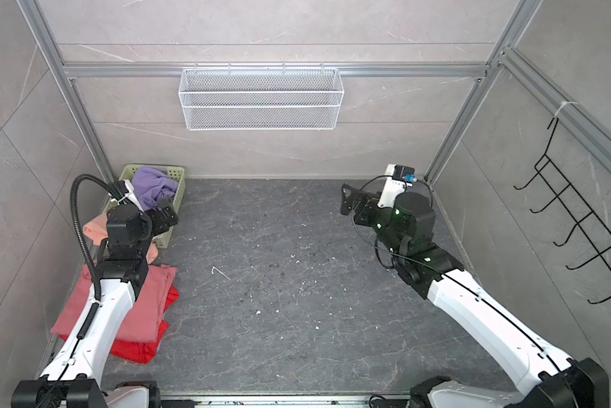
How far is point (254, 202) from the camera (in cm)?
116.1
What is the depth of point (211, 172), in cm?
125.1
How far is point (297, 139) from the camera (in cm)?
114.0
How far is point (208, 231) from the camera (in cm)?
108.2
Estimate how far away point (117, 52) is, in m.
0.91
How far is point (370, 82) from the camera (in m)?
0.98
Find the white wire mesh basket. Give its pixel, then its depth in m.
(212, 103), 0.953 m
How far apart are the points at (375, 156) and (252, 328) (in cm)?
73.2
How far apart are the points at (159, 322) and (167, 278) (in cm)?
11.9
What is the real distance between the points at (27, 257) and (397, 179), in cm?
87.5
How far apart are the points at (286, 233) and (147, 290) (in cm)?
45.4
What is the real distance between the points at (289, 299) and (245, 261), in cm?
17.5
